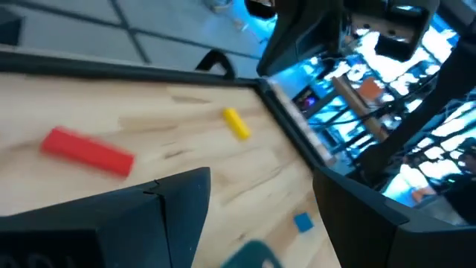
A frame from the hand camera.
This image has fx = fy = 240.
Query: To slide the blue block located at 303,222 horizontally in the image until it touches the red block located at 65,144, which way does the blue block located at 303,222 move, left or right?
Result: left
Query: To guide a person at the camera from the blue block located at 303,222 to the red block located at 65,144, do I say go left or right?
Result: left
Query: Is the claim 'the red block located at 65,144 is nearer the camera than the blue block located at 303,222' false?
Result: no
